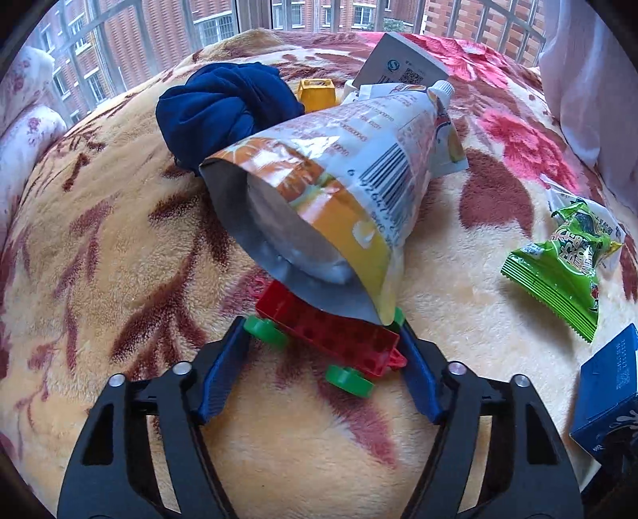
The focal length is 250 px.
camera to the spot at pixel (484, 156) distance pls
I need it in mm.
173
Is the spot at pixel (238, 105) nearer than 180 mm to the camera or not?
yep
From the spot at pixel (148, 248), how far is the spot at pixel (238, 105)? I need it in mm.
94
